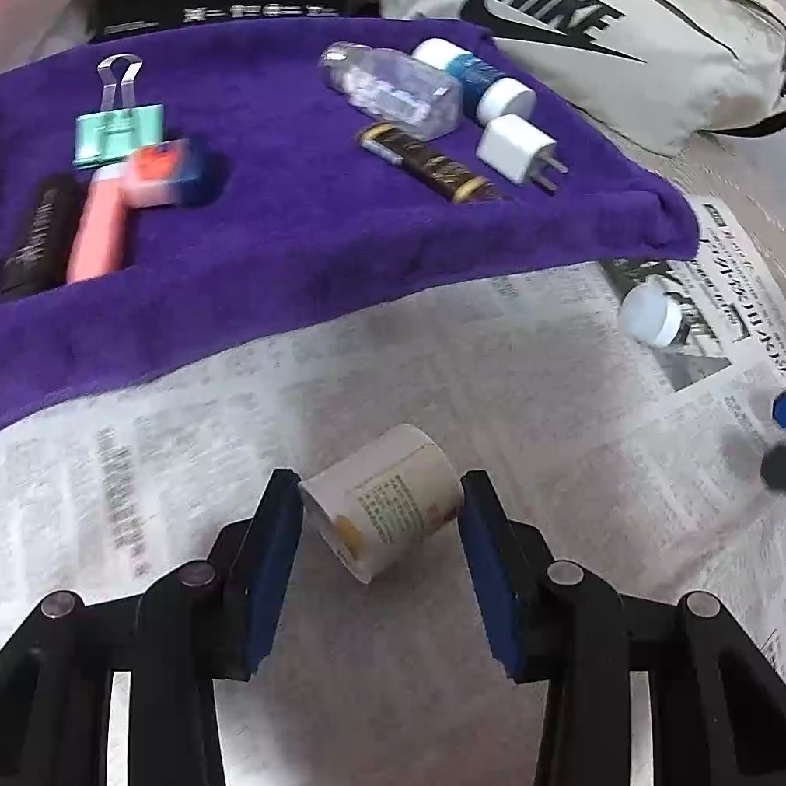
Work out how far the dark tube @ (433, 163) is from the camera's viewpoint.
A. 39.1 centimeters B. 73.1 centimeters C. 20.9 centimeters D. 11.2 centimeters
C. 20.9 centimeters
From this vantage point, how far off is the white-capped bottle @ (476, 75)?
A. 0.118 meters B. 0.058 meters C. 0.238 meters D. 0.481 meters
C. 0.238 meters
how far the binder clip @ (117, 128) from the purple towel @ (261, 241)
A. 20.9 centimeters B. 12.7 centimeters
B. 12.7 centimeters
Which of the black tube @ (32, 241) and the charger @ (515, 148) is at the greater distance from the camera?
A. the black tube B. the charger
B. the charger
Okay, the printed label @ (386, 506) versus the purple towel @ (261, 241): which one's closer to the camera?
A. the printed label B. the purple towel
A. the printed label
